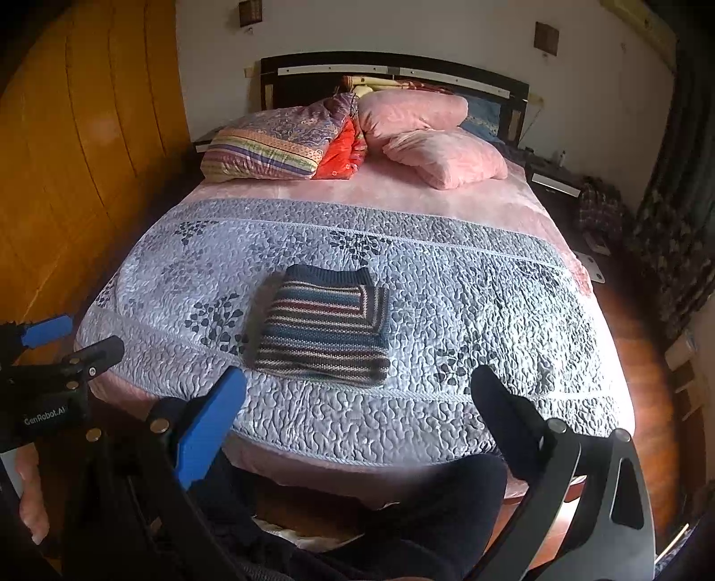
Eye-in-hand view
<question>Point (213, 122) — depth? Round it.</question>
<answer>About 1.82 m from the camera.</answer>
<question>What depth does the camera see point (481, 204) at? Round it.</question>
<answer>Roughly 1.02 m.</answer>
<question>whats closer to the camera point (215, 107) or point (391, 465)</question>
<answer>It's point (391, 465).</answer>
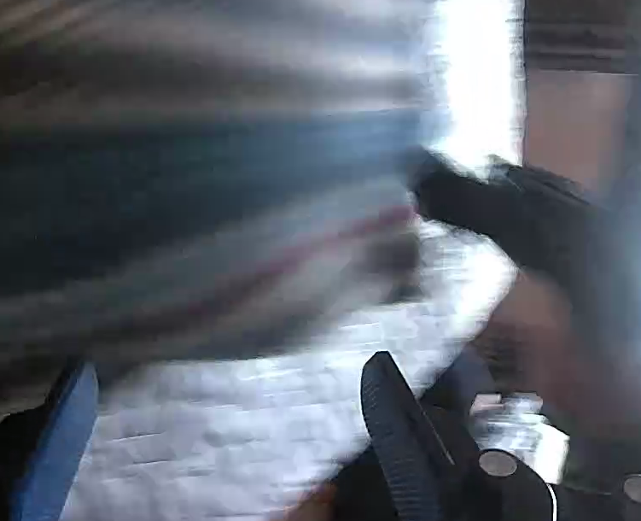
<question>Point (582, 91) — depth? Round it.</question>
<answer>About 2.13 m from the camera.</answer>
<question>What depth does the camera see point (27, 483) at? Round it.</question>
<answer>Roughly 0.08 m.</answer>
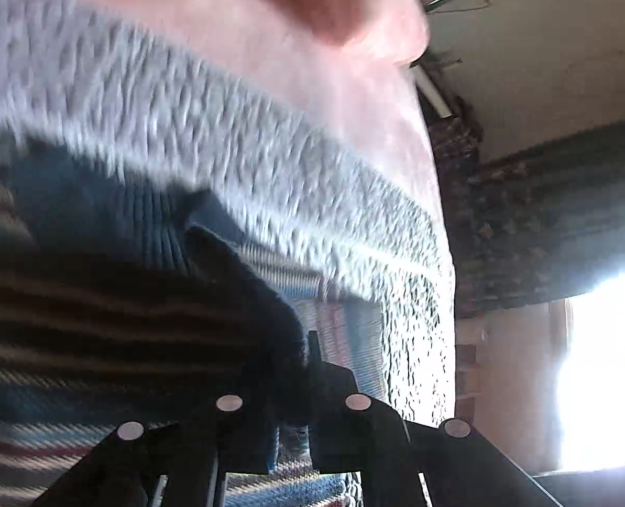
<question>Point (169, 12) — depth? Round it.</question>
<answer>About 0.27 m from the camera.</answer>
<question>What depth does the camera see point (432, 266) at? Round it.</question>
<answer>Roughly 0.72 m.</answer>
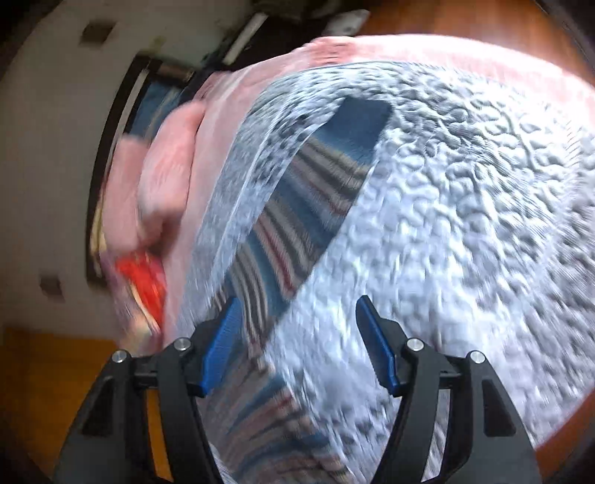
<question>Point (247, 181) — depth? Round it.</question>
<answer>About 0.49 m from the camera.</answer>
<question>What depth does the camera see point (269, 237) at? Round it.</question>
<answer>Roughly 0.40 m.</answer>
